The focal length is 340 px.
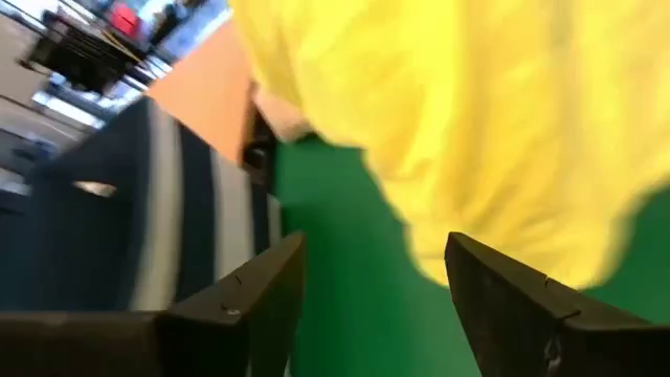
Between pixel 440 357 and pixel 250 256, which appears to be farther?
pixel 250 256

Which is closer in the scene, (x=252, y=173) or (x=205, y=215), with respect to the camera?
(x=205, y=215)

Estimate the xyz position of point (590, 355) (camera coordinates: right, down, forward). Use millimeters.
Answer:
(36, 23, 48)

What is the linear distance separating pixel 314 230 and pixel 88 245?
31.4cm

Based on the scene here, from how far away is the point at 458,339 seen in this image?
0.335 meters

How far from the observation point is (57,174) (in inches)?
18.20

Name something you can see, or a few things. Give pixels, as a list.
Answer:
- shirt (472, 115)

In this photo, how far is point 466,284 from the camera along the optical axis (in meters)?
0.088

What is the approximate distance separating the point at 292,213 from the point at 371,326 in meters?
0.228

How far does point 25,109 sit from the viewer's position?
3168mm

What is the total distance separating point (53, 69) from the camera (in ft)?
6.839

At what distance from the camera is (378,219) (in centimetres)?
44.7

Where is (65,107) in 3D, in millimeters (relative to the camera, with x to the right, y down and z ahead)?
(-2654, -825, 3264)

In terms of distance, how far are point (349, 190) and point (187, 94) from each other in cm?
72.2

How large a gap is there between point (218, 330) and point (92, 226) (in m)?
0.549

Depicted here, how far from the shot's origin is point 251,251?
1.414 feet

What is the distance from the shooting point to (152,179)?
0.303m

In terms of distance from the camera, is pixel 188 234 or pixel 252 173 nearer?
pixel 188 234
